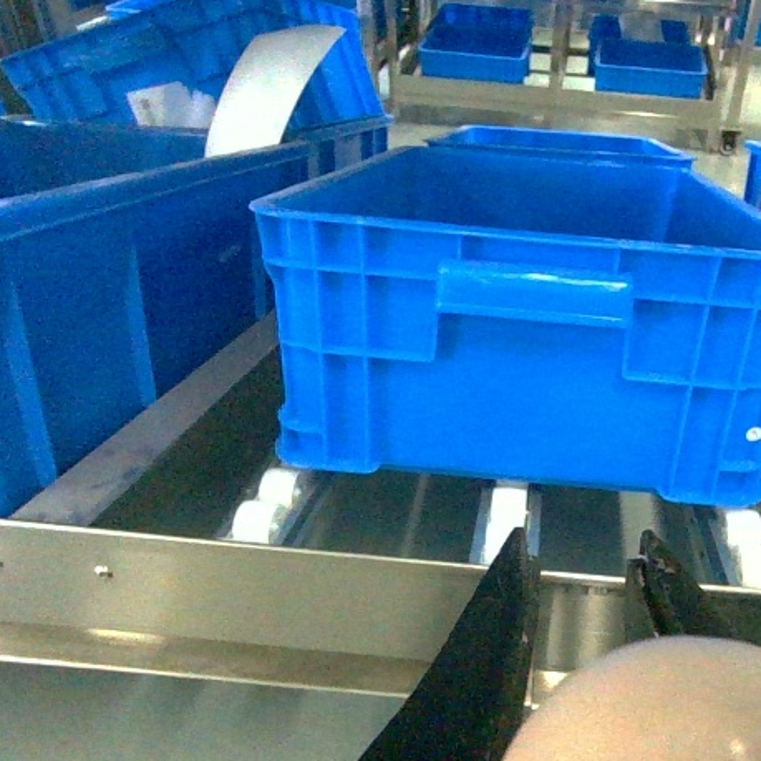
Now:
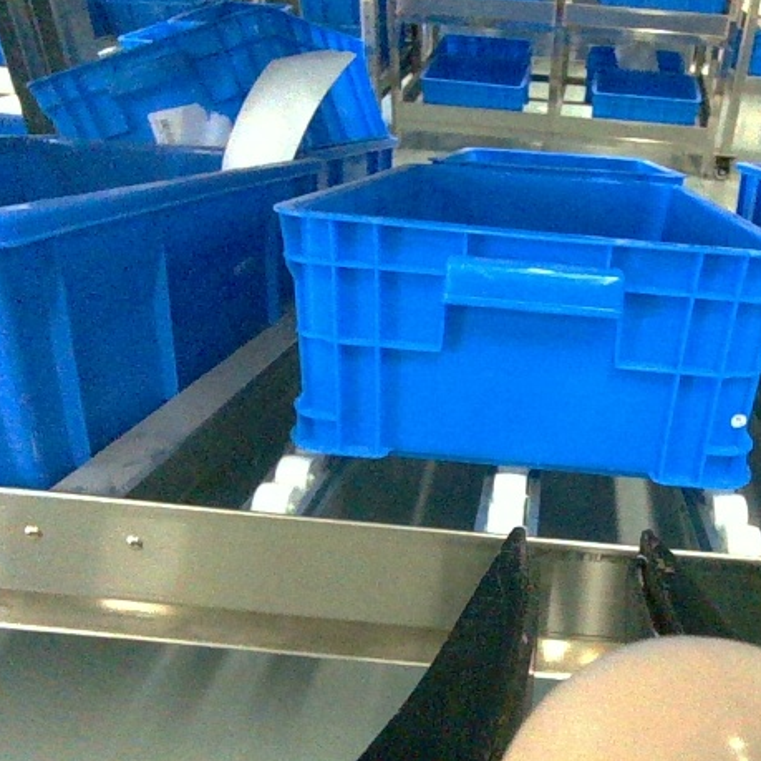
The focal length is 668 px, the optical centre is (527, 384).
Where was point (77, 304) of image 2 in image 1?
[36, 312]
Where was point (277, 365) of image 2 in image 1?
[260, 370]
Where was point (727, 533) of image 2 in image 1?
[740, 553]
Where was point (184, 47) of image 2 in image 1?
[164, 21]
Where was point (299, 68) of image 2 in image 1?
[285, 45]
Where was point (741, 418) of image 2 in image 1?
[758, 431]
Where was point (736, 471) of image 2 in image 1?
[752, 487]
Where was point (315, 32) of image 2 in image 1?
[304, 4]
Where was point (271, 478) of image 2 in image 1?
[254, 494]
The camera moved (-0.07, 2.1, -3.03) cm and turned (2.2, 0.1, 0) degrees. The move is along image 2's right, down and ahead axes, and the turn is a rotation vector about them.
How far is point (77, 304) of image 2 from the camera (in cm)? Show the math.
Same point in image 1: (36, 312)
Lens distortion: small
Without the rotation = (36, 312) rotated by (-2.2, -0.1, 0) degrees = (36, 338)
Parallax in x = 36 - 77 = -41 px
Pixels from centre = 36 - 527 = -491 px
Depth = (focal length * move right - pixels from centre * move ahead) / parallax = (668 * (-0.07) - (-491) * (-3.03)) / (-41) = (-46.76 - 1487.73) / (-41) = -1534.49 / (-41) = 37.4 cm
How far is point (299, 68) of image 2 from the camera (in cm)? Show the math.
Same point in image 1: (285, 45)
Lens distortion: small
Without the rotation = (285, 45) rotated by (-2.2, -0.1, 0) degrees = (288, 76)
Parallax in x = 288 - 299 = -11 px
Pixels from centre = 288 - 527 = -239 px
Depth = (focal length * move right - pixels from centre * move ahead) / parallax = (668 * (-0.07) - (-239) * (-3.03)) / (-11) = (-46.76 - 724.17) / (-11) = -770.93 / (-11) = 70.1 cm
